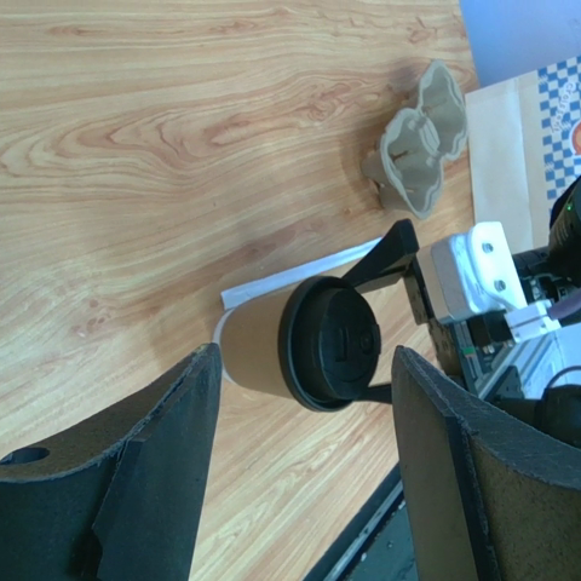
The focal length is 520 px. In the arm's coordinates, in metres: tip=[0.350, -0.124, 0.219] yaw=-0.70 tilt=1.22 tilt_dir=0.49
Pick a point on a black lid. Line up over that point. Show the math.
Black lid: pixel (328, 323)
Going straight down, the gripper lands at: (40, 371)
Error right in the image: about 0.129 m
Error up in the image: about 0.033 m
Image right, in the arm's axes = (cos(yaw), sin(yaw)) = (cos(-0.70), sin(-0.70)) = (0.765, -0.644)
Image up, in the arm's axes = (-sin(yaw), cos(yaw)) = (0.644, 0.765)
Move = error right * image right + error up * image up = 0.129 * (0.765, -0.644) + 0.033 * (0.644, 0.765) = (0.120, -0.058) m
Target = tip + move = (0.350, -0.124) + (0.120, -0.058) = (0.470, -0.182) m
Length of the move = sqrt(0.120^2 + (-0.058)^2) = 0.133 m
Lined up before moving (within 0.02 m)? 0.133 >= 0.02, so no
